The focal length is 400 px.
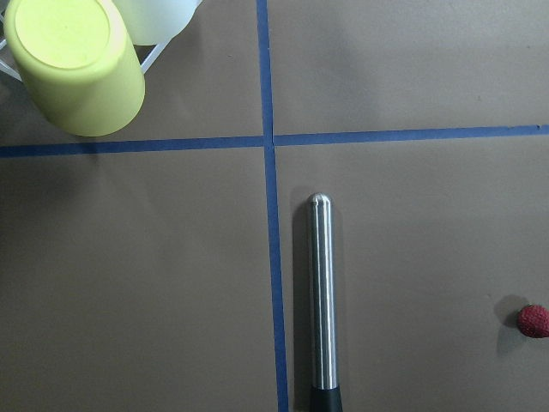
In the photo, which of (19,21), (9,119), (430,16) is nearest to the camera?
(19,21)

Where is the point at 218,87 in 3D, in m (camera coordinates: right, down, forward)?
(-0.051, -0.109, 0.360)

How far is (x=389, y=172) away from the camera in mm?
374

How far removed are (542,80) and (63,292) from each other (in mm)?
489

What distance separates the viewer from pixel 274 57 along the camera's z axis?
0.363m

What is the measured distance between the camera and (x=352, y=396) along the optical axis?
14.74 inches

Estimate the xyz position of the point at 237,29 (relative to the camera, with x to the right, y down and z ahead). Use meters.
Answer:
(-0.034, -0.161, 0.360)

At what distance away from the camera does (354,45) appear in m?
0.370

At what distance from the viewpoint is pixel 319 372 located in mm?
356

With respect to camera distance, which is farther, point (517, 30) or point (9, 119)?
point (517, 30)

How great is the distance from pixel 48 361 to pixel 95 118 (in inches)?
9.21

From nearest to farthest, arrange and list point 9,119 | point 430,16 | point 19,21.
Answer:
point 19,21
point 9,119
point 430,16

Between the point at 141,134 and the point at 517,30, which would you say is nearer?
the point at 141,134

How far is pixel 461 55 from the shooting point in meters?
0.378

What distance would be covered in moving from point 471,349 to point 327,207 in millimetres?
200

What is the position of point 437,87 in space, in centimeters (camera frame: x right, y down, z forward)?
(15.4, -11.4, 37.7)

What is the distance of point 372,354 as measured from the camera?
1.232 ft

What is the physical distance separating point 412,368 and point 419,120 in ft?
0.771

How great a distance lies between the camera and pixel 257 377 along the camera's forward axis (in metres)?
0.366

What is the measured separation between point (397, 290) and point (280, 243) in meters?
0.120

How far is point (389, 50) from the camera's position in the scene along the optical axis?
0.372 m

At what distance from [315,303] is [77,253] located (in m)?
0.215

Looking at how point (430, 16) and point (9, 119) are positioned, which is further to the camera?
point (430, 16)
